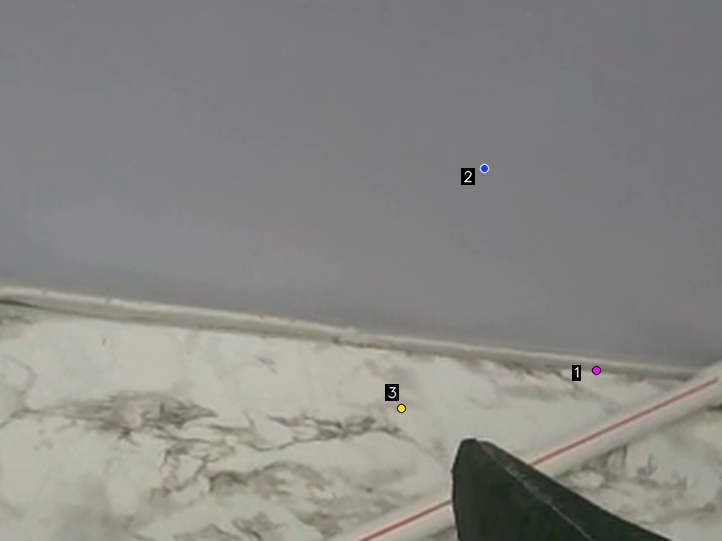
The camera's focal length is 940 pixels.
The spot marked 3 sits 70.4 cm from the camera.
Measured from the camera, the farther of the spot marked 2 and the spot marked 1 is the spot marked 1.
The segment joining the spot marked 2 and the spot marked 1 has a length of 28.0 cm.
